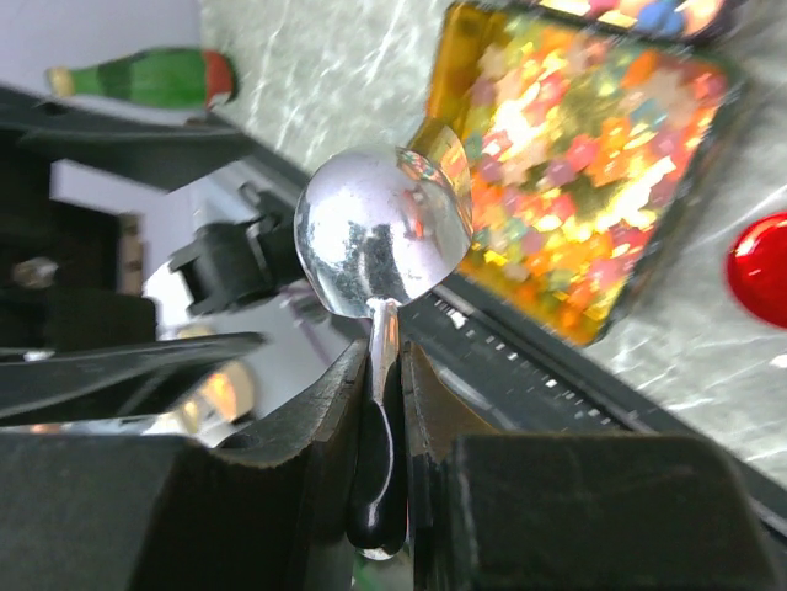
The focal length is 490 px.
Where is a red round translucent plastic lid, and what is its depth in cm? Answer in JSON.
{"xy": [758, 255], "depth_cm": 26.4}
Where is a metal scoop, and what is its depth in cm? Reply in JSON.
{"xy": [384, 230], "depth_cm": 13.6}
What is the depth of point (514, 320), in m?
0.41
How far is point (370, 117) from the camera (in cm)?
44.3
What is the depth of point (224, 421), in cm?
86.1
